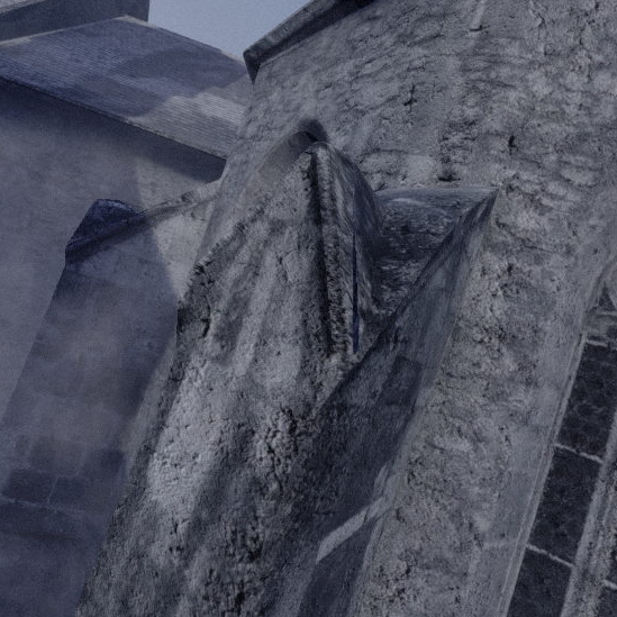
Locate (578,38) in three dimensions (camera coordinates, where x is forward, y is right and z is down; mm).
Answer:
(2001, 1532, -1540)

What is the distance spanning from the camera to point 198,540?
0.94 meters

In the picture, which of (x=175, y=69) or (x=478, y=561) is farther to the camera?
(x=175, y=69)

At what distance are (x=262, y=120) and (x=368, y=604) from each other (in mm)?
3740

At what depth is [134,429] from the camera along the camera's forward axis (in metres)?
3.61

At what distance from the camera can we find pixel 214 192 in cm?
371

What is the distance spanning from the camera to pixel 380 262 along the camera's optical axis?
1.15 m

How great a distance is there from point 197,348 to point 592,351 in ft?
7.39

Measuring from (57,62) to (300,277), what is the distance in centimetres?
970

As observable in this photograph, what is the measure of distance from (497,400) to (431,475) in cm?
51

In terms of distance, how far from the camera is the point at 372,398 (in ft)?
3.90

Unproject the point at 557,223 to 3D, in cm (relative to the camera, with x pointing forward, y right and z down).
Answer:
(193, 133, -46)

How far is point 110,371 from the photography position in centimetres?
356

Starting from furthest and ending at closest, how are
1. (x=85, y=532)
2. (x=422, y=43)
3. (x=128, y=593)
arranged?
(x=85, y=532) → (x=422, y=43) → (x=128, y=593)

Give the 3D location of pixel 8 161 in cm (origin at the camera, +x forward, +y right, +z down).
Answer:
(652, -569, -280)

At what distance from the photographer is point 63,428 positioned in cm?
347

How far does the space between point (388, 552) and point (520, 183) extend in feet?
6.75

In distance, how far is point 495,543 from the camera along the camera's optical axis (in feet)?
6.27

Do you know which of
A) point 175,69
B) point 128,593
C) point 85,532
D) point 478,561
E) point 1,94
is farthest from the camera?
point 175,69

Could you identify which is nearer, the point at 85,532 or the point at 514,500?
the point at 514,500

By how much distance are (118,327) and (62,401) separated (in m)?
0.86

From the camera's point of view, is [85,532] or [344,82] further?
[85,532]

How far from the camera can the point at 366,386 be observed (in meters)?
1.11
